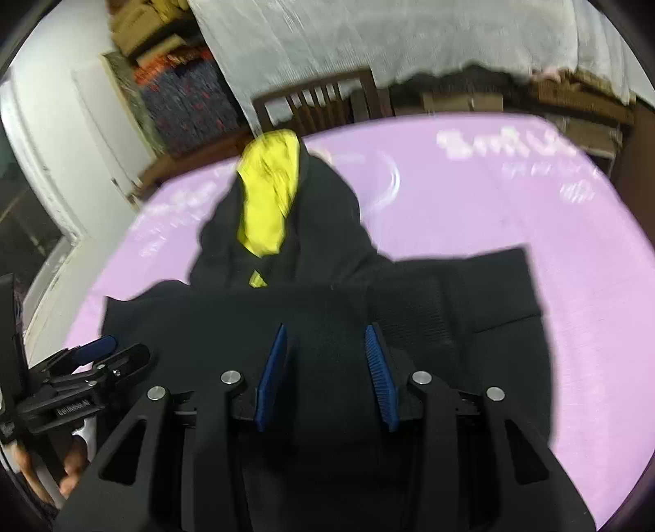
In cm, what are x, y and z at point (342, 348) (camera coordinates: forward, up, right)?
(13.0, -4.3, 0.9)

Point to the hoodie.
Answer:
(246,311)

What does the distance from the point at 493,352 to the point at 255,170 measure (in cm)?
32.3

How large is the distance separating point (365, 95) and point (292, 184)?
0.552 metres

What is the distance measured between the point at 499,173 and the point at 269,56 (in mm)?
841

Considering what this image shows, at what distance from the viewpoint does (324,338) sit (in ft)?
0.451

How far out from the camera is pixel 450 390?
0.222 ft

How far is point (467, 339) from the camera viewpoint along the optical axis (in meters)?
0.116

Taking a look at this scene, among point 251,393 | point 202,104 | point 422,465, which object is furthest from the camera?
point 202,104

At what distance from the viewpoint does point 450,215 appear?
0.206 metres

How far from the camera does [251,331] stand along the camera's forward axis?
0.157m

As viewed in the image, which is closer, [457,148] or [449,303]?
[449,303]

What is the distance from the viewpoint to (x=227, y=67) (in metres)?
0.657

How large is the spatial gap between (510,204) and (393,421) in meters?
0.236

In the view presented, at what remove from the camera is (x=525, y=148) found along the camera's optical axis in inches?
9.51

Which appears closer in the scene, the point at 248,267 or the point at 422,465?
the point at 422,465

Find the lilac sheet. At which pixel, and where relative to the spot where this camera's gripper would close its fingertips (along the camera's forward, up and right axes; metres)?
(491, 213), offset (0.064, 0.087, 0.154)

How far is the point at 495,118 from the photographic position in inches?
11.84

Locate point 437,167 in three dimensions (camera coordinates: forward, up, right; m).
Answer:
(0.257, 0.117, 0.132)
